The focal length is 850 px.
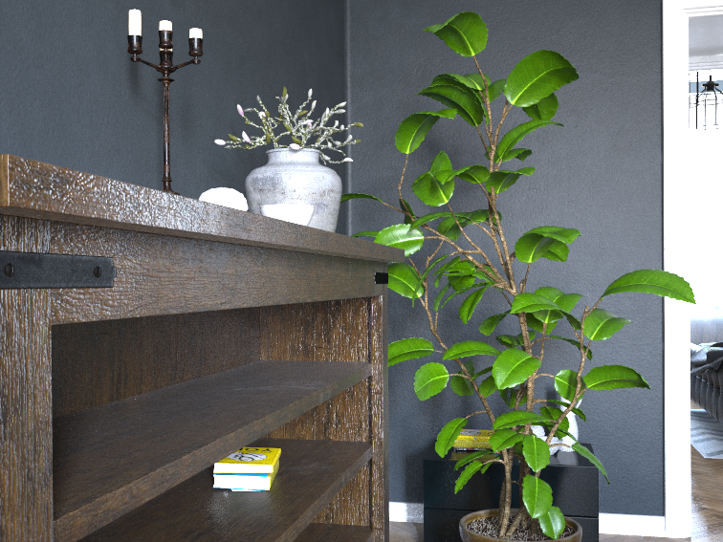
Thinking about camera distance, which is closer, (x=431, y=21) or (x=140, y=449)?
(x=140, y=449)

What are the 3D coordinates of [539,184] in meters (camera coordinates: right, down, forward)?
(0.77, -0.37, 3.72)

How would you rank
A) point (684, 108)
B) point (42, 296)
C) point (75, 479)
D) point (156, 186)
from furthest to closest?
1. point (684, 108)
2. point (156, 186)
3. point (75, 479)
4. point (42, 296)

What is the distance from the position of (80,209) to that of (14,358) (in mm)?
136

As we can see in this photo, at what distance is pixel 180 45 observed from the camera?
2.08 meters

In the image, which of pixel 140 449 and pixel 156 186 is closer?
pixel 140 449

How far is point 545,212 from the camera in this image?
12.2ft

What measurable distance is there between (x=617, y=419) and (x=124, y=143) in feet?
8.56

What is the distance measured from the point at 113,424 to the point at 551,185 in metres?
2.72

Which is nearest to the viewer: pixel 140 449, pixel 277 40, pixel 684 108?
pixel 140 449

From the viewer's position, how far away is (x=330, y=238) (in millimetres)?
1593

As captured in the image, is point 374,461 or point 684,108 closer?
point 374,461

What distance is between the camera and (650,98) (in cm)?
364

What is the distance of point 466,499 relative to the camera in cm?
324

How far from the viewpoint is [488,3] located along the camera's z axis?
149 inches

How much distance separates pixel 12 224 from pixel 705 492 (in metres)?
4.31

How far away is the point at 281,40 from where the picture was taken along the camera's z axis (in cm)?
292

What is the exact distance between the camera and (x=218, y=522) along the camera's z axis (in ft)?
5.29

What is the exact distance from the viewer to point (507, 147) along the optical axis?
8.68 feet

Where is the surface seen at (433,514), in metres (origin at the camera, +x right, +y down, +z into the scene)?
(0.28, 0.94, 3.27)

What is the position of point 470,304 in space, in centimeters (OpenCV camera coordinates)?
(33, 10, 258)

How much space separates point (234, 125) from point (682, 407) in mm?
2257

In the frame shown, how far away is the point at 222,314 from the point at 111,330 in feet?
1.95
